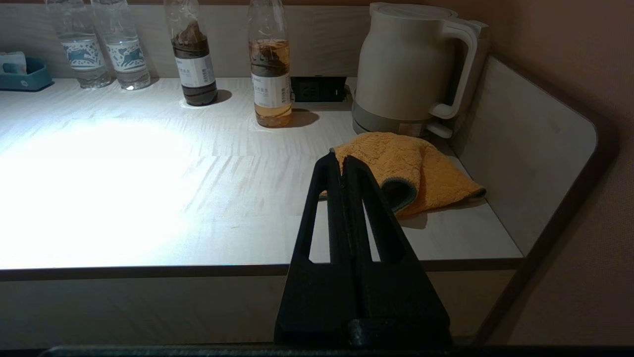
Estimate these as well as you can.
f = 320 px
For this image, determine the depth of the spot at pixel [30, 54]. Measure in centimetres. About 68.7 cm
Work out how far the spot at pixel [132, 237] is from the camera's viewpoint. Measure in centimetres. About 35.3 cm
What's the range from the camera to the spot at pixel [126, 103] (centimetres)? About 62.3 cm
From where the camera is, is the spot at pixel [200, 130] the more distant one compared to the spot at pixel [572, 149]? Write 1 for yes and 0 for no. 1
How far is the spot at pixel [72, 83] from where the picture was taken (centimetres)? About 70.2 cm
